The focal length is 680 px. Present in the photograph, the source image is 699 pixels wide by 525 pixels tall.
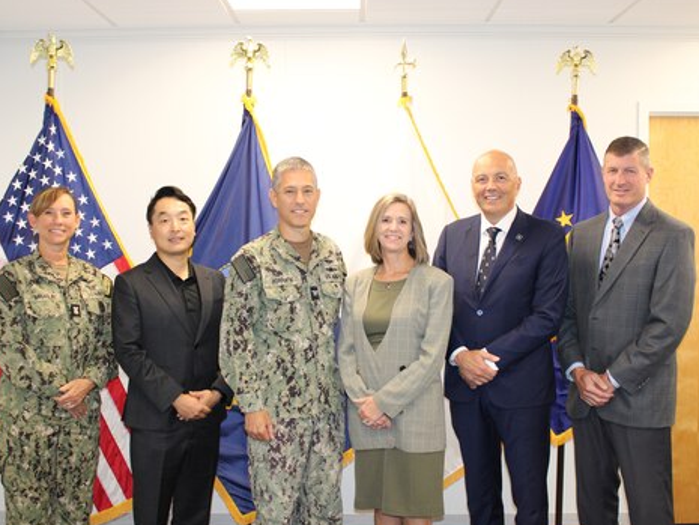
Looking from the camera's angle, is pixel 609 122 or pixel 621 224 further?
pixel 609 122

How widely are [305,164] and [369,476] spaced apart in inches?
47.9

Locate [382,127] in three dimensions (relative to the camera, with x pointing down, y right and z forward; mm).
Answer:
(-753, 184, 3770)

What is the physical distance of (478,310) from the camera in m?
2.69

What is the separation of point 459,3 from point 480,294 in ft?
5.07

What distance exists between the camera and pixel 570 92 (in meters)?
3.79

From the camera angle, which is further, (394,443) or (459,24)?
(459,24)

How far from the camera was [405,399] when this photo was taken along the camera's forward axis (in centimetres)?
247

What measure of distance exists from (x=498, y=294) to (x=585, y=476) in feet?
2.78

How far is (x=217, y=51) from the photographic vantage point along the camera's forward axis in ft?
12.4

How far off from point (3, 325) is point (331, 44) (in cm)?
225

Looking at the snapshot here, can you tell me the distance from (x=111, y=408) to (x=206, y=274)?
1.19 metres

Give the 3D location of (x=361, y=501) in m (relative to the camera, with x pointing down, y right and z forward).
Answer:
(0.92, 0.05, 2.59)

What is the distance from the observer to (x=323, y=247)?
2668 mm

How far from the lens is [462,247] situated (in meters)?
2.83

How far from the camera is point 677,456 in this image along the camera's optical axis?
12.8 ft

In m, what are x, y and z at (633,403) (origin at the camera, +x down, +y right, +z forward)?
(0.53, 1.07, 2.56)

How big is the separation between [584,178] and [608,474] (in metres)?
1.46

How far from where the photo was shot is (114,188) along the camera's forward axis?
149 inches

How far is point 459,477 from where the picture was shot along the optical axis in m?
3.46
